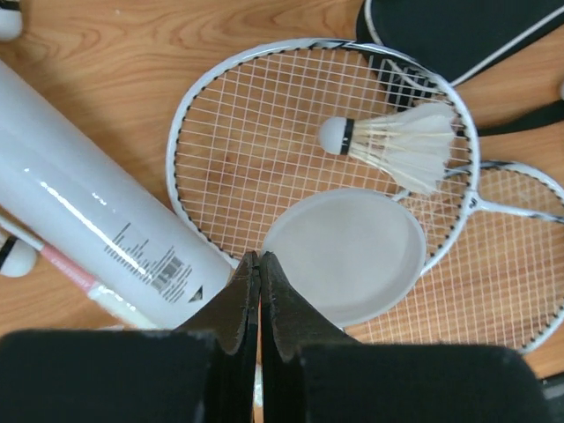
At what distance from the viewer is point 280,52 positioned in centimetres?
28.2

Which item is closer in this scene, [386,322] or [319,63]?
[319,63]

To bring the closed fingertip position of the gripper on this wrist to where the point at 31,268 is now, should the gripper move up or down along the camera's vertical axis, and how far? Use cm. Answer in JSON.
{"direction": "down", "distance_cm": 2.2}

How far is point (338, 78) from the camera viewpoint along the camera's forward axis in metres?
0.300

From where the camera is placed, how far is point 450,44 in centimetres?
30.0

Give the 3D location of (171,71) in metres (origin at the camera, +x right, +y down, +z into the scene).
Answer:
(-0.081, -0.102, 0.275)

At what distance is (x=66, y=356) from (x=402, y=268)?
13.6 cm

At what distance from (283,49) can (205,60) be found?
0.058 meters

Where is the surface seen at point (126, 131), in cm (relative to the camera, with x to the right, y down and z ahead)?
(-11.5, -5.9, 27.5)

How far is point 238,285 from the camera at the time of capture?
106mm

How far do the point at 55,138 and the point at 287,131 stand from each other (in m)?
0.162

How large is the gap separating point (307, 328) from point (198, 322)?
0.077 feet

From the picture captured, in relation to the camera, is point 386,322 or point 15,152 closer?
point 15,152

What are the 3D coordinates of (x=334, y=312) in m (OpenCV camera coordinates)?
(0.021, 0.041, 0.157)

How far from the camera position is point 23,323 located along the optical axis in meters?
0.279

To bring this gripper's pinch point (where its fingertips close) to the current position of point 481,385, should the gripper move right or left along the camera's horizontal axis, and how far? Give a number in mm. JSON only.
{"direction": "right", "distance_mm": 25}

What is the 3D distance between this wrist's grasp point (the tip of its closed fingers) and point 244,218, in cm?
15.6

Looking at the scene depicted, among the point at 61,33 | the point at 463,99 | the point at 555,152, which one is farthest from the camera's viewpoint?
the point at 555,152

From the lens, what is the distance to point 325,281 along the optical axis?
15.2 centimetres

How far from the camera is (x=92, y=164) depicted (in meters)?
0.223

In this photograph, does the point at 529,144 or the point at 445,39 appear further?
the point at 529,144

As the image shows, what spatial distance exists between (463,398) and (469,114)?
349mm

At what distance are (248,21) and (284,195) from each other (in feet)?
0.437

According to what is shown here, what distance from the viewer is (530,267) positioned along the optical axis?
1.204ft

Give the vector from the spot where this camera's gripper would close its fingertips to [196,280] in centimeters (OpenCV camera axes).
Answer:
(-4.6, 2.5, 9.1)

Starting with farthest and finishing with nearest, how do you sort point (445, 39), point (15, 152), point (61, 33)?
point (445, 39) → point (61, 33) → point (15, 152)

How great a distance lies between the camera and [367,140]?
26.1 centimetres
